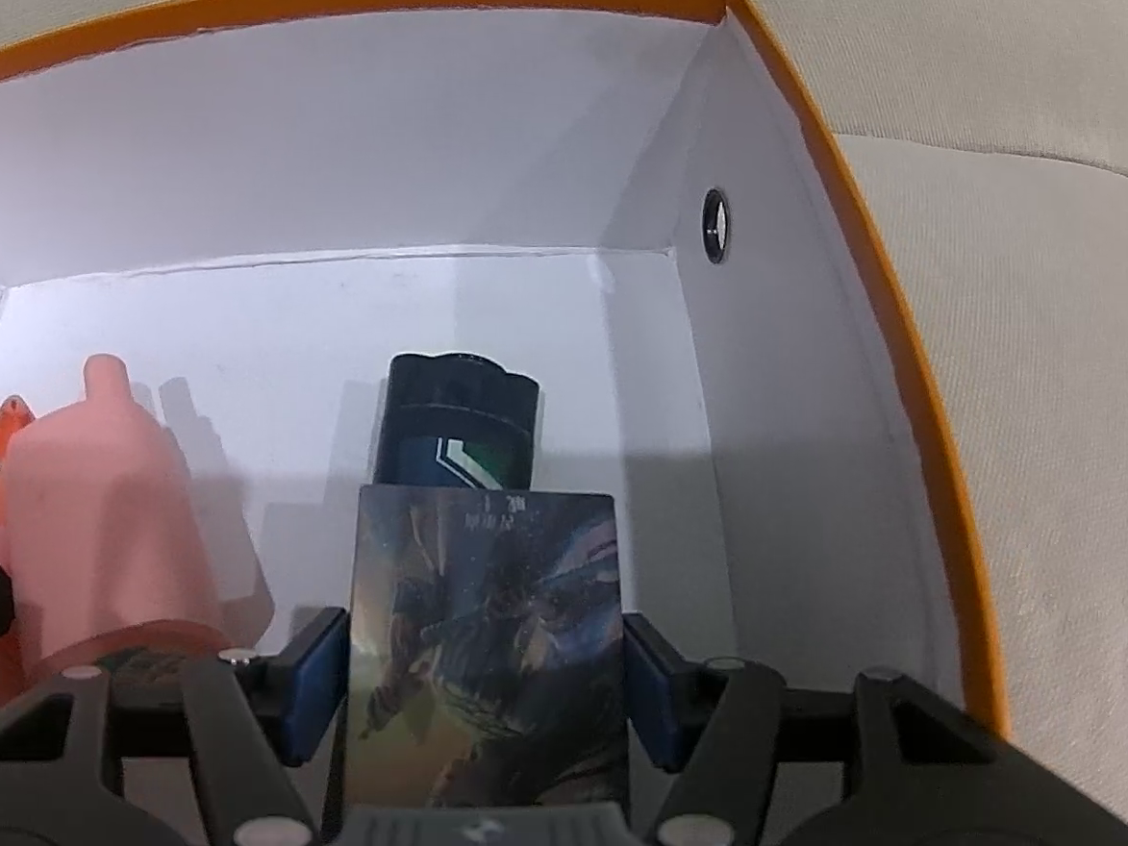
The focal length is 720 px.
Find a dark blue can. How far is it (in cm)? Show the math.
Pixel: (455, 424)
Edge pixels: (382, 415), (535, 425)
Span in pixels = √((535 − 382)² + (425 − 415)²) = 153 px
Real span ≈ 4.2 cm
Depth = focal length × real span ÷ span in pixels = 720 × 4.2 ÷ 153 = 19.8 cm
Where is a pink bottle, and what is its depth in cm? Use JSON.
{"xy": [103, 522], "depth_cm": 15.9}
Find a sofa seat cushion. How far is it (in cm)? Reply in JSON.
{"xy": [1076, 434], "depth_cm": 22.4}
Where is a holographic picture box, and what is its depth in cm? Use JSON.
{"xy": [488, 635], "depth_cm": 12.4}
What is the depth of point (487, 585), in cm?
12.8
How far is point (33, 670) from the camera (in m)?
0.14
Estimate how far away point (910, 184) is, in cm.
30.7
